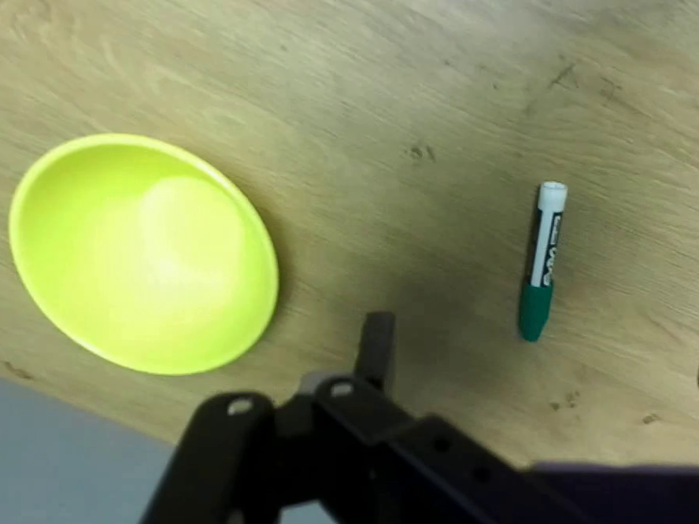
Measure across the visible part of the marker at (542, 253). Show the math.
True size ≈ 12.6 cm
Endpoints: (529, 341), (554, 182)
Size in the image = sqrt((554 - 529)^2 + (341 - 182)^2) = 161 px
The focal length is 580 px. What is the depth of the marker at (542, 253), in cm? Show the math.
Distance = focal length * true size / size in the image = 580 * 12.6 / 161 = 45.4 cm
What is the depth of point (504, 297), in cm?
45.5
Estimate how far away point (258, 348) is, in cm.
48.2
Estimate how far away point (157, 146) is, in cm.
34.6
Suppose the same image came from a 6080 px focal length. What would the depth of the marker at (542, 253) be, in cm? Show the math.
Distance = focal length * true size / size in the image = 6080 * 12.6 / 161 = 475.8 cm
